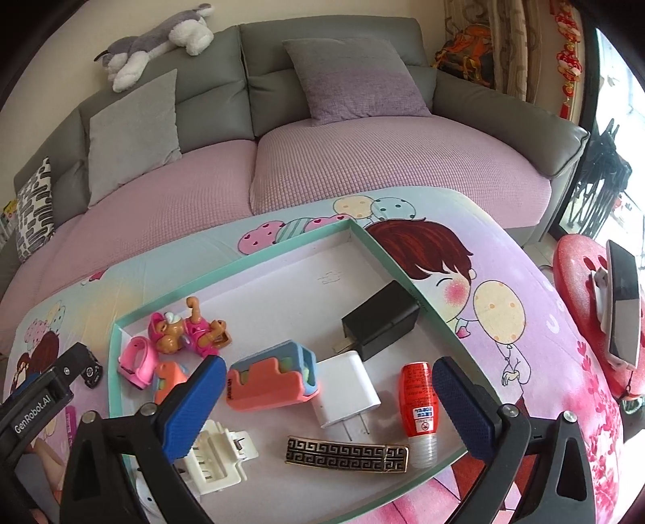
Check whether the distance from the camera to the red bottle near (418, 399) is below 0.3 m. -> yes
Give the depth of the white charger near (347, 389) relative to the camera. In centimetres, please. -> The range from the camera to the white charger near (347, 389) is 14.7 cm.
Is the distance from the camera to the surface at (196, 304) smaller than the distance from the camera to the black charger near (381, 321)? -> no
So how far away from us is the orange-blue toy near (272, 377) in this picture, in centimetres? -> The camera is separated from the orange-blue toy near (272, 377) by 14.4 cm.
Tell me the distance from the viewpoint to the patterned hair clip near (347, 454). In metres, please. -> From where the picture was taken, the patterned hair clip near (347, 454) is about 0.130 m away.
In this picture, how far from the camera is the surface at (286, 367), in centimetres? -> The depth of the surface at (286, 367) is 14.5 cm.
